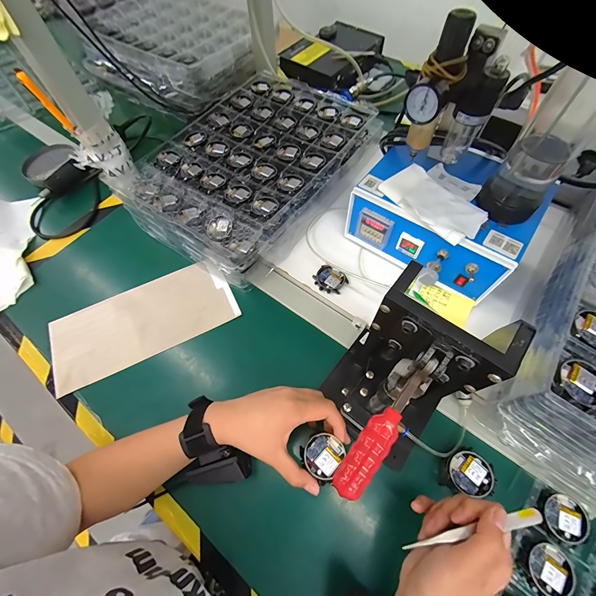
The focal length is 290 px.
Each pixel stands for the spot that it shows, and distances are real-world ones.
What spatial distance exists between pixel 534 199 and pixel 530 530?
1.227 feet

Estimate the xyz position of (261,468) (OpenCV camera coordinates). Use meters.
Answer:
(-0.049, 0.225, 0.382)

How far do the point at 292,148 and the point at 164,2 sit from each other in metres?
0.690

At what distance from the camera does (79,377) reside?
1.373 ft

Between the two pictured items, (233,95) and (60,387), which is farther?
(233,95)

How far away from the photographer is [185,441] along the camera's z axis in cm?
30.4

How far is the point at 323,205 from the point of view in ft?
1.754

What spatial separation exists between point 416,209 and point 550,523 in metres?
0.378

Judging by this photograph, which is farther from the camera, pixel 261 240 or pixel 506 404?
pixel 261 240

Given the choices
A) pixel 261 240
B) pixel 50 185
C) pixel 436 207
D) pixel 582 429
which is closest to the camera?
pixel 582 429

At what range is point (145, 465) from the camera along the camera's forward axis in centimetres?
30.9

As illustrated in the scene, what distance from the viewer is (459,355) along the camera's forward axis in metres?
0.200

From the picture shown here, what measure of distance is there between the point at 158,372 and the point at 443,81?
0.503 m

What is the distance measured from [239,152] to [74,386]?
0.469m

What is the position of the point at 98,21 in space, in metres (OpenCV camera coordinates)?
(-0.496, -0.685, 0.733)

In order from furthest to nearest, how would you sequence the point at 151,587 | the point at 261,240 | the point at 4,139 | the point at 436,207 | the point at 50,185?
the point at 4,139 > the point at 50,185 > the point at 261,240 > the point at 436,207 > the point at 151,587

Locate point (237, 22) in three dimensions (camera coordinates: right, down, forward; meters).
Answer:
(-0.148, -0.674, 0.726)

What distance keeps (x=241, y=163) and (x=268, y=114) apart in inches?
5.66

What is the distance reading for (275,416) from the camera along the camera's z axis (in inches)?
12.04

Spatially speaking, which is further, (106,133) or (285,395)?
(106,133)

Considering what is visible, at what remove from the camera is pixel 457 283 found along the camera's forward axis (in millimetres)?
420

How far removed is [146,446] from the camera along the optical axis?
318 mm

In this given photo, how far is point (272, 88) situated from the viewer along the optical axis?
2.075ft
